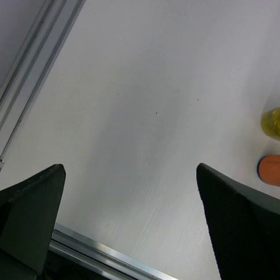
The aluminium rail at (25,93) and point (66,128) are 11cm apart.
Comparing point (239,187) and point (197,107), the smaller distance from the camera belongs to point (239,187).
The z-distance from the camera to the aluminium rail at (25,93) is 44cm.
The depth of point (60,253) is 40cm.
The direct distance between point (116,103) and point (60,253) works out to 29cm.
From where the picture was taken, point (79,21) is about 44cm away.
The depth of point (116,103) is 43cm.
